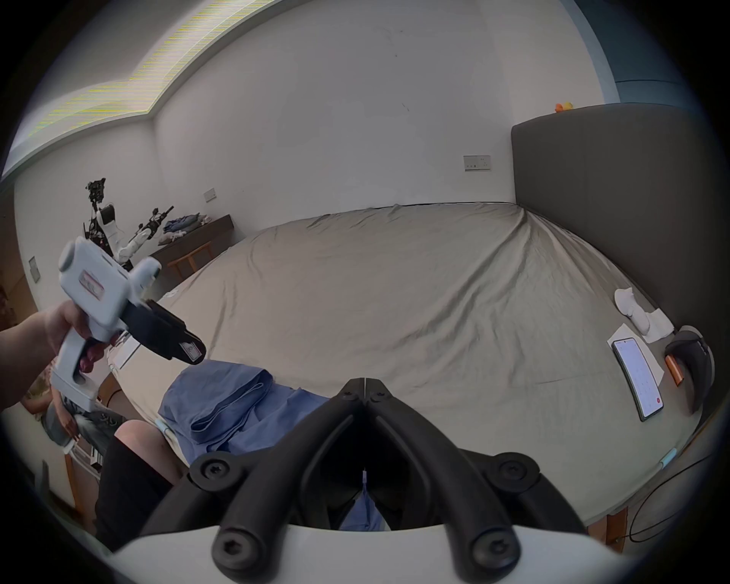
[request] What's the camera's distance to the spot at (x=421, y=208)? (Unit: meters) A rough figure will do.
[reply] 1.18 meters
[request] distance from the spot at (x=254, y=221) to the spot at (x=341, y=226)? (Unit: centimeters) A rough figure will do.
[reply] 101 centimeters
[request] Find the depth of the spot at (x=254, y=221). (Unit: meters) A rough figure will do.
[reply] 1.64 meters
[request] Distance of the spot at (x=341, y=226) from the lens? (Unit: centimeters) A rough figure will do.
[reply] 112 centimeters
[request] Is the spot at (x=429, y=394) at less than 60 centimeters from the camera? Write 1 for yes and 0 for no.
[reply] 1
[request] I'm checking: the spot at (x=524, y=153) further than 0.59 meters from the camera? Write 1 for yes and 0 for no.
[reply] 1
